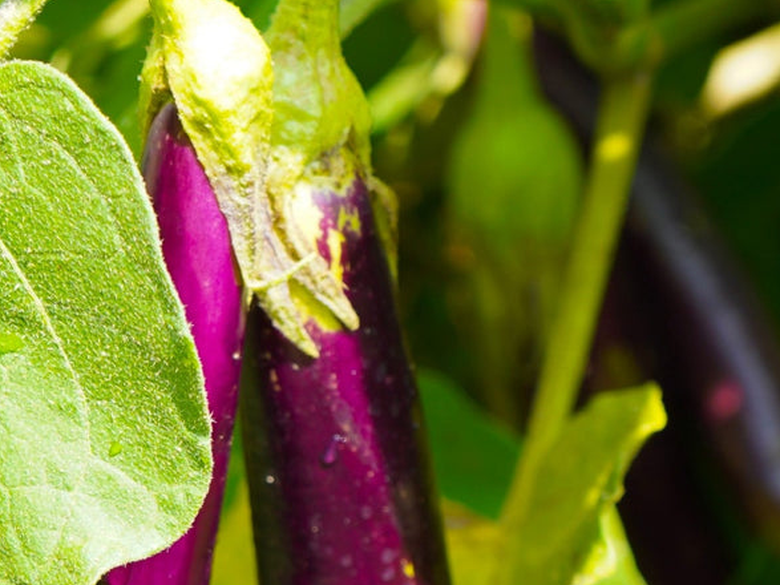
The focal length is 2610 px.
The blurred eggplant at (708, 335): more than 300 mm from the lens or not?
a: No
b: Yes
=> b
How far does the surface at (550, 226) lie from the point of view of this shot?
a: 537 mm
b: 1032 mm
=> a
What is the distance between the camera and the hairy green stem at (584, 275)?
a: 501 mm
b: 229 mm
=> a
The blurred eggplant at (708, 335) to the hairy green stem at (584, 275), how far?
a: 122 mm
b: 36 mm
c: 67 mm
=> c
